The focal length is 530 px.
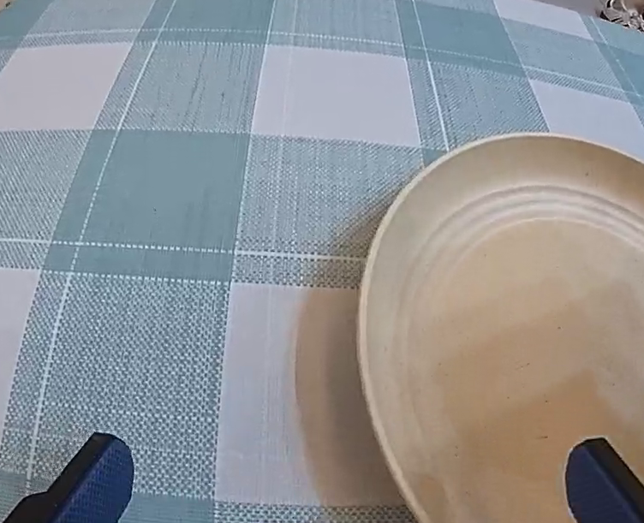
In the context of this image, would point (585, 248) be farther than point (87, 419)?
Yes

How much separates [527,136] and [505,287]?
68mm

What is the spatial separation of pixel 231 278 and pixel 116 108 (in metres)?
0.12

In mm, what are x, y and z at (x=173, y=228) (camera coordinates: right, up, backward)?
(-58, 13, -199)

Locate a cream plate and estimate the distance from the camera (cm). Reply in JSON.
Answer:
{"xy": [577, 367], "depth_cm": 18.0}

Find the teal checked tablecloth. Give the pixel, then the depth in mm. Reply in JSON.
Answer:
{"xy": [158, 230], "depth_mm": 198}

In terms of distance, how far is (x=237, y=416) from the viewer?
0.529 feet

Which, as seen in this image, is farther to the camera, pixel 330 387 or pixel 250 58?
pixel 250 58

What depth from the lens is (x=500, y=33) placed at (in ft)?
1.03

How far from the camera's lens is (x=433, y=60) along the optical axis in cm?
28.3

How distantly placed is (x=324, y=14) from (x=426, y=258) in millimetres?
191

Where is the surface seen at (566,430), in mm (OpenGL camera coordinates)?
(88, -61, -168)

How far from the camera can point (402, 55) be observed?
0.28 meters

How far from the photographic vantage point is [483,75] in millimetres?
281

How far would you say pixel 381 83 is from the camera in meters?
0.26

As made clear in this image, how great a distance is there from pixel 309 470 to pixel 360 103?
0.578 ft

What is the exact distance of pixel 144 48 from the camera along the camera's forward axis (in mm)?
264

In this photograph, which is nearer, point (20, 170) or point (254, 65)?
point (20, 170)

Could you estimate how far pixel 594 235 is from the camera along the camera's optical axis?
21.2 cm
